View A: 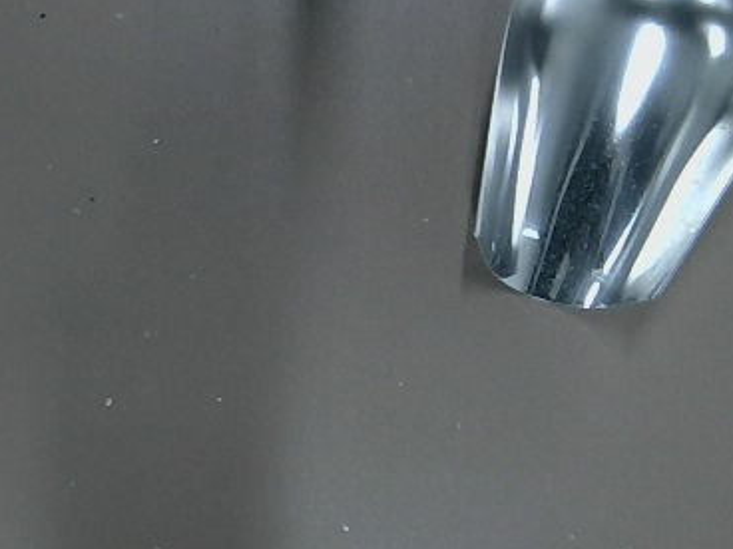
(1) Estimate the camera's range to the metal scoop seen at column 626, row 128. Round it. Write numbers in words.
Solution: thirty-two centimetres
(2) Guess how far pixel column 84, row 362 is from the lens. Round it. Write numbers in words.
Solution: thirty-four centimetres
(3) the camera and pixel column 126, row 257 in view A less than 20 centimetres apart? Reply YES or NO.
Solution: NO
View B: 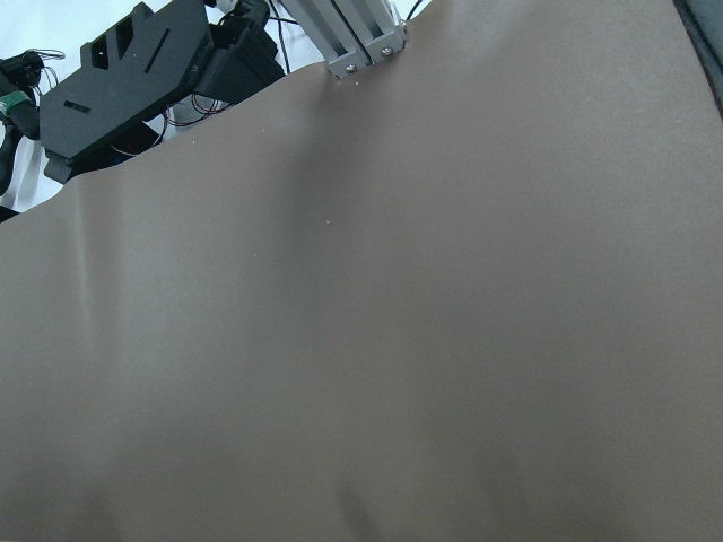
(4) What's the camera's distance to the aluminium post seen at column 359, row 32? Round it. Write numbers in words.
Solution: forty-one centimetres
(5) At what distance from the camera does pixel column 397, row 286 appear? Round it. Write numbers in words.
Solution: thirty-eight centimetres
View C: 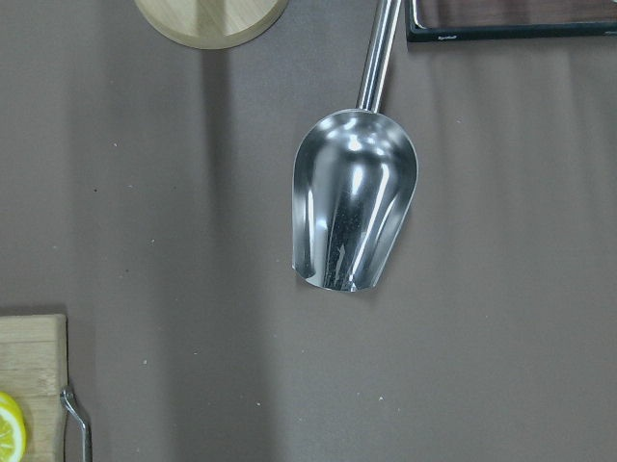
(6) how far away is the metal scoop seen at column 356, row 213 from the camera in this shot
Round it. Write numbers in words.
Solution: thirty-five centimetres
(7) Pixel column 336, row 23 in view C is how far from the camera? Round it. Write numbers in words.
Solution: thirty-nine centimetres
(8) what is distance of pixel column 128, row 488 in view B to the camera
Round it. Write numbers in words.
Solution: forty-three centimetres
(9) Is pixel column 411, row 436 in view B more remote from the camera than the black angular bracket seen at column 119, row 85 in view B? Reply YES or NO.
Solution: NO
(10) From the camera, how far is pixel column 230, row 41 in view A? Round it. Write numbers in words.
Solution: thirty-five centimetres
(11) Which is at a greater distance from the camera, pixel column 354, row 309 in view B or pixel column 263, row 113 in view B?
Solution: pixel column 263, row 113 in view B
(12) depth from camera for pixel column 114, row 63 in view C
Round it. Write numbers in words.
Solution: forty centimetres
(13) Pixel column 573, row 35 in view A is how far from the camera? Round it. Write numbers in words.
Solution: thirty-two centimetres
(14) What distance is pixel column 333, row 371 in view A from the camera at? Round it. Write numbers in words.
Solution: thirty-five centimetres
